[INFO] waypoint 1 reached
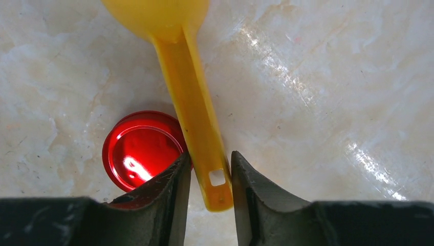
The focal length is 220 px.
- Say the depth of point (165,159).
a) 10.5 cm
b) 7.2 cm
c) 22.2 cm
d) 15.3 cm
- d
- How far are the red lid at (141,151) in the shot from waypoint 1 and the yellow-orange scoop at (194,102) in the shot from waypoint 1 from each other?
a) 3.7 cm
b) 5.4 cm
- b
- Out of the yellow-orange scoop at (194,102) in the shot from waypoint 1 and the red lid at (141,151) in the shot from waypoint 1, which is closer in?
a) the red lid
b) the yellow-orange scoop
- b
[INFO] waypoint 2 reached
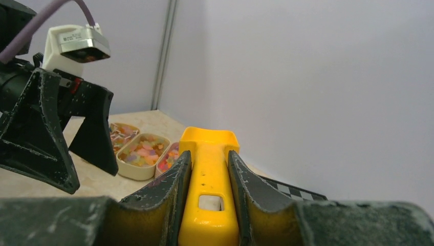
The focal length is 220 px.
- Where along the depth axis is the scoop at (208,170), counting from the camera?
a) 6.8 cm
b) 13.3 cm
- b
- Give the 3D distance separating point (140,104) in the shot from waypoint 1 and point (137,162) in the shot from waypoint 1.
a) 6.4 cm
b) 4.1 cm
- b
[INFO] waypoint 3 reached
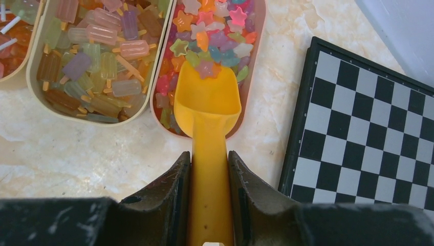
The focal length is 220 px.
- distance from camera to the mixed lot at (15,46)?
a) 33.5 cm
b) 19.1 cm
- b
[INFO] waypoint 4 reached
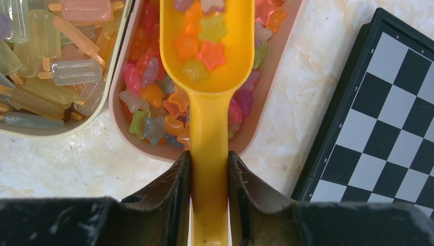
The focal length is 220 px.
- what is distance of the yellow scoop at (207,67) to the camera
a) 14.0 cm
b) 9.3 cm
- a
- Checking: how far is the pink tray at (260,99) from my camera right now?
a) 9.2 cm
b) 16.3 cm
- b
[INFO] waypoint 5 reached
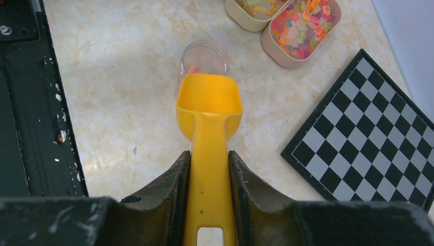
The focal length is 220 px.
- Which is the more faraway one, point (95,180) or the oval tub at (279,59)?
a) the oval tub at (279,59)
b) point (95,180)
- a
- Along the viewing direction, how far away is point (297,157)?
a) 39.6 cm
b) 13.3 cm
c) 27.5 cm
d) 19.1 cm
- a
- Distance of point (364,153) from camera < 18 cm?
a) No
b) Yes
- a
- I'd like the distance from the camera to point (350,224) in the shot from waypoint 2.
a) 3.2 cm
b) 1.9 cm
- a
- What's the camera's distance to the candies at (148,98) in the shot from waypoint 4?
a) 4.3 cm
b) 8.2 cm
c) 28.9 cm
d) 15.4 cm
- d
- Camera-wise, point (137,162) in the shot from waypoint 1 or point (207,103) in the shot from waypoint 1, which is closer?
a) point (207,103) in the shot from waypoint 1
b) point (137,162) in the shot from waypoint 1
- a
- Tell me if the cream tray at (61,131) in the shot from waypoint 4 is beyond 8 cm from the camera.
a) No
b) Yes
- b
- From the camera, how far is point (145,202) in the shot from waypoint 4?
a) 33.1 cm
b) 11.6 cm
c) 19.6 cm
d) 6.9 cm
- d
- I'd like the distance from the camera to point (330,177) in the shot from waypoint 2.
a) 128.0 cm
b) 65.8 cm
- b
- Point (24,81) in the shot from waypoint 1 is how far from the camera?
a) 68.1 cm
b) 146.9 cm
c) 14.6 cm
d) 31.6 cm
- c
